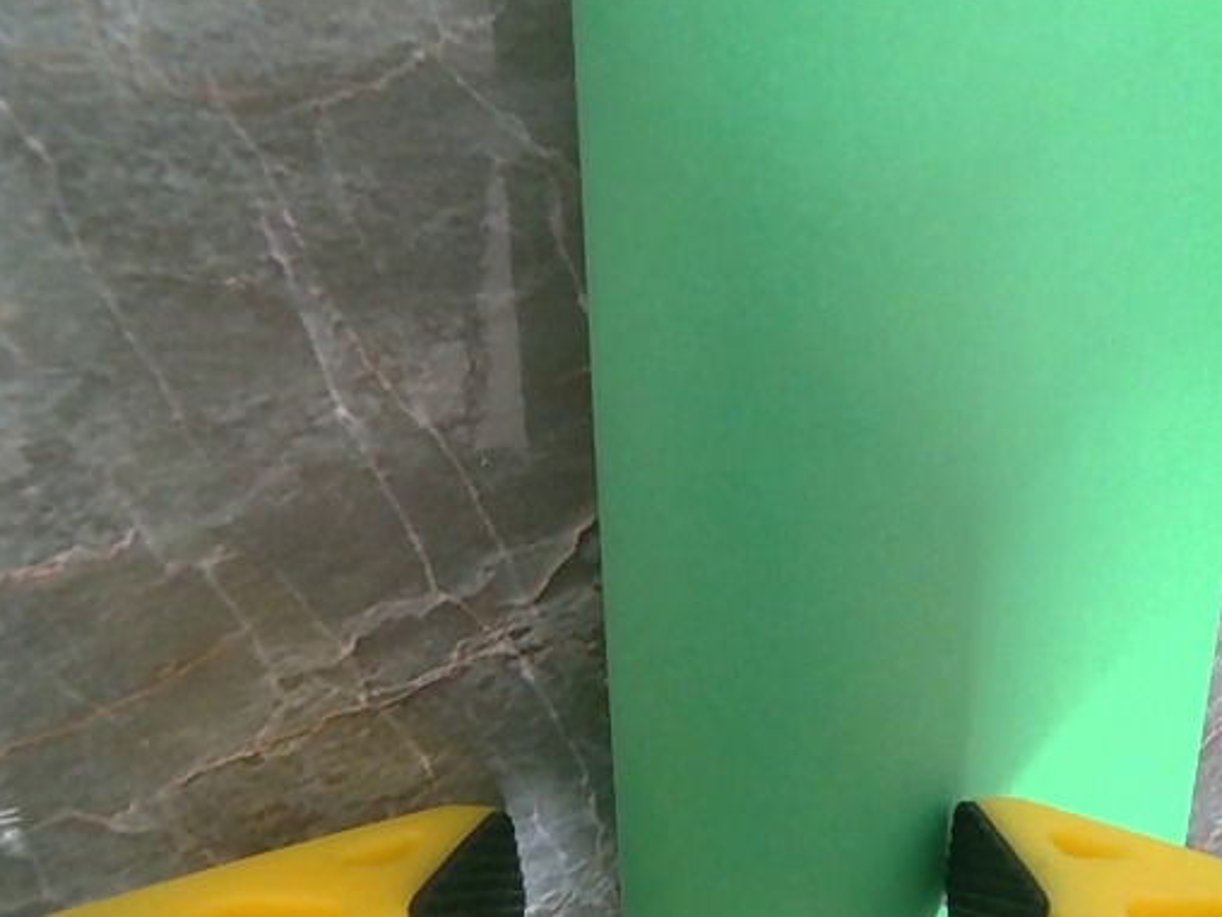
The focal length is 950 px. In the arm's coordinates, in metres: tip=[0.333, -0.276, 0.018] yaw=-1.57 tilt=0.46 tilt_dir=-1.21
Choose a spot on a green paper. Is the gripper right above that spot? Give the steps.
Green paper: pixel (932, 174)
Spot straight below the gripper: (726, 839)
Offset right in the picture ≈ 0.022 m
Offset up in the picture ≈ 0.062 m
Picture right, in the arm's axes = (cos(yaw), sin(yaw)) = (cos(-1.57), sin(-1.57)) = (0.001, -1.000)
Picture up, in the arm's axes = (-sin(yaw), cos(yaw)) = (1.000, 0.001)
Move = offset right × picture right + offset up × picture up = 0.022 × (0.001, -1.000) + 0.062 × (1.000, 0.001) = (0.062, -0.022) m
Goal = tip + move = (0.333, -0.276) + (0.062, -0.022) = (0.395, -0.298) m
Distance to move = √(0.062² + (-0.022)²) = 0.066 m
Lined up (within 0.02 m)? 0.066 ≥ 0.02, so no
